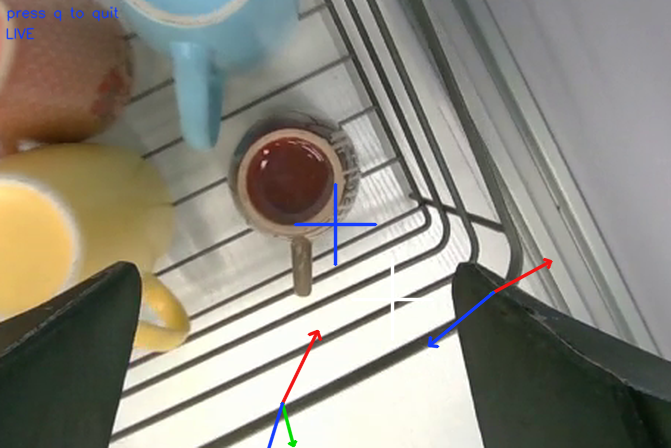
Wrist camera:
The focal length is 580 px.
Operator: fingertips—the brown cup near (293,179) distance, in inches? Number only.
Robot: 3.3
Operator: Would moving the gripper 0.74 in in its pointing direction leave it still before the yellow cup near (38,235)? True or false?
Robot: true
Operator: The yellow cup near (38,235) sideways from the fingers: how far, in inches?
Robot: 3.7 to the left
